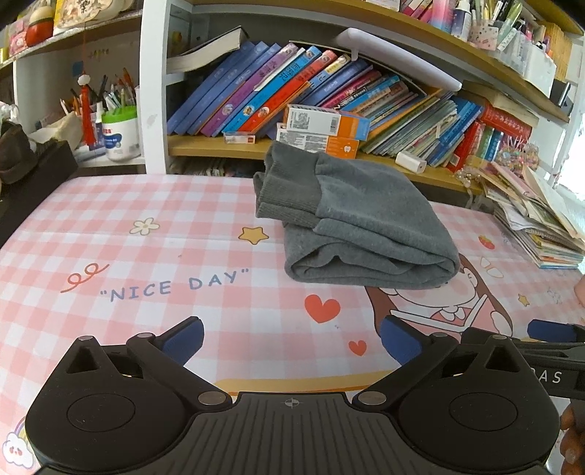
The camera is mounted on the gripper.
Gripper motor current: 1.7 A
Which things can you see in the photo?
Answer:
A grey garment, a pink checked table covering, books, shelves, containers of pens, small boxes, a stack of papers and a black gripper.
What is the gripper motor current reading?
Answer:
1.7 A
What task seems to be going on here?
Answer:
Folding a garment
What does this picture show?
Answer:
A folded dark grey garment lies on a pink checked table covering in front of shelves full of books and stationery, with black gripper jaws in the foreground.
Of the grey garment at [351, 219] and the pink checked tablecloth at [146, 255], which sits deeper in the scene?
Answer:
the pink checked tablecloth
